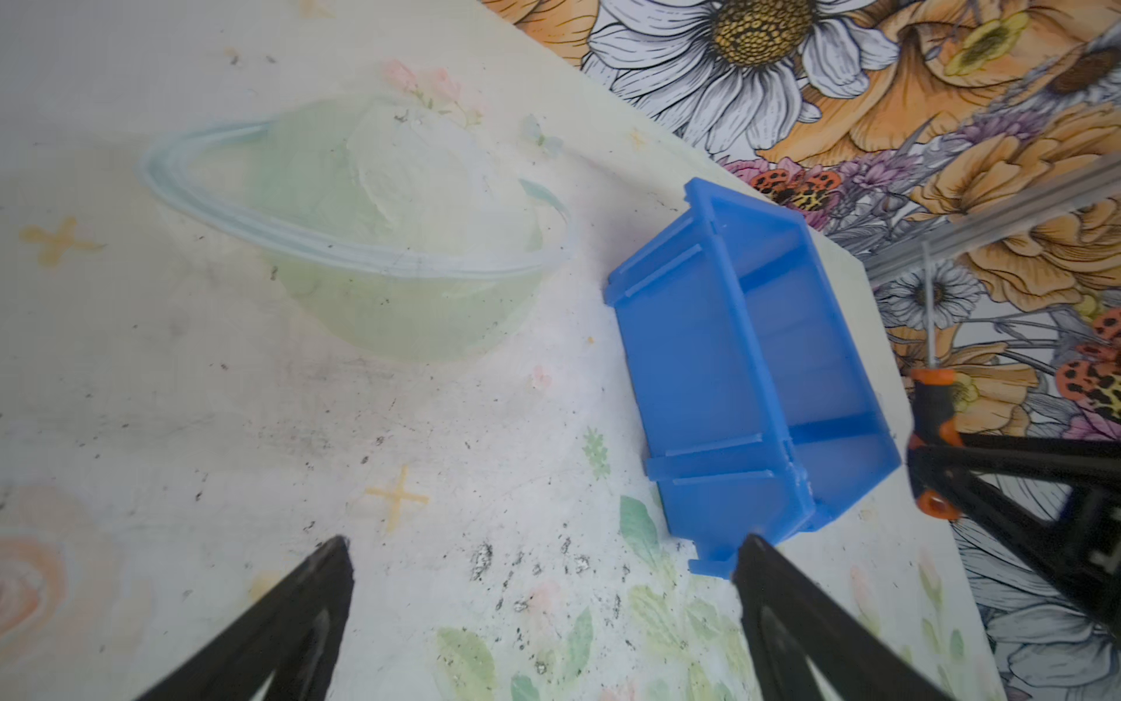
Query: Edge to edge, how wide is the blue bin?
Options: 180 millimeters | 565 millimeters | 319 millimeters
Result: 180 millimeters
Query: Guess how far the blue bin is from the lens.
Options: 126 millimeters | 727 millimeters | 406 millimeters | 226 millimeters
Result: 226 millimeters
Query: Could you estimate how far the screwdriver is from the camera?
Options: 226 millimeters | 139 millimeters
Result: 226 millimeters
